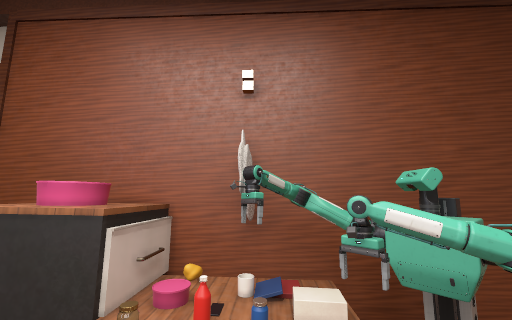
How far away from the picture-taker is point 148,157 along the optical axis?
1854 millimetres

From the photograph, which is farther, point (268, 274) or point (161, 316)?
point (268, 274)

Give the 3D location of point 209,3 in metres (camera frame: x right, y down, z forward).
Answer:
(-0.377, -1.270, 1.993)

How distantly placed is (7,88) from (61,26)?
0.672 metres

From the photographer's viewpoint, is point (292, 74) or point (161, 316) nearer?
point (161, 316)

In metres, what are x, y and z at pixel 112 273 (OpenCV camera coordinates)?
(-0.651, 0.515, 1.114)

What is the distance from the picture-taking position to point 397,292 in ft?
5.306

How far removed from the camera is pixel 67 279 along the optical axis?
1056mm

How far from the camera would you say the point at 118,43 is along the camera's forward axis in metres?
2.011

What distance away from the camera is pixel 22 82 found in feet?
6.599

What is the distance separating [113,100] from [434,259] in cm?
224.5

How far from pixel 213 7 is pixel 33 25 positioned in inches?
61.10

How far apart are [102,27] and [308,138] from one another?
6.322 feet

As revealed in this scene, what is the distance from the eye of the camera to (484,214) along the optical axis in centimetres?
165.5

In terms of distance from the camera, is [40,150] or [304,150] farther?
[40,150]

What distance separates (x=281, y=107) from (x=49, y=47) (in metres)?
1.996

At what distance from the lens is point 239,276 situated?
1346 millimetres

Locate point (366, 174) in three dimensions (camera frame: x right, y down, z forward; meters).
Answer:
(0.783, 0.103, 1.740)

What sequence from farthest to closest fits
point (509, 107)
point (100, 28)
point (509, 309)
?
1. point (100, 28)
2. point (509, 107)
3. point (509, 309)

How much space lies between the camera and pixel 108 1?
2076 millimetres

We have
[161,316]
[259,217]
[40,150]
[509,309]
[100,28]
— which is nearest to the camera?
[259,217]

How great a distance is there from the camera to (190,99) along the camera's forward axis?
74.89 inches

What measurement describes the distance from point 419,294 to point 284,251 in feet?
2.995
